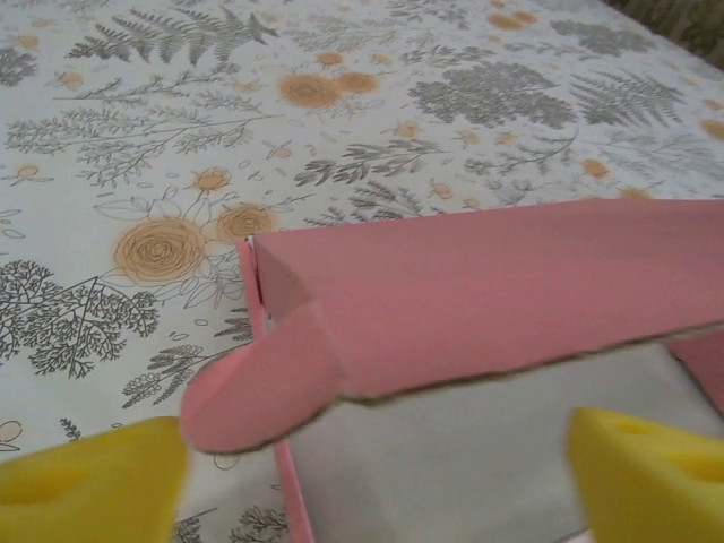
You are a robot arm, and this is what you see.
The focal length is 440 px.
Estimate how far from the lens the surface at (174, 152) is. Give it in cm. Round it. 25 centimetres, roughly.
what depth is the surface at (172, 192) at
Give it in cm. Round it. Maybe 23 centimetres.
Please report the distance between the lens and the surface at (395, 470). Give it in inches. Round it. Depth: 6 inches.
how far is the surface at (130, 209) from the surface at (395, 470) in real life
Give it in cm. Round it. ~18 centimetres
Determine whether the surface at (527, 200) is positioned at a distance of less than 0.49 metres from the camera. yes
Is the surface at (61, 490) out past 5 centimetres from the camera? yes
